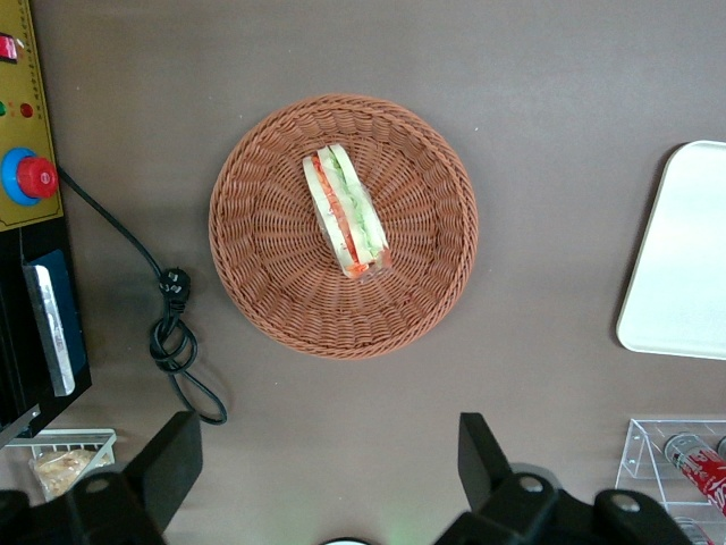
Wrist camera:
Which is closer to the manipulator's fingertips, the sandwich or the basket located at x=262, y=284? Answer in a sentence. Considering the sandwich and the basket, the one nearest the gripper tips turns out to be the sandwich.
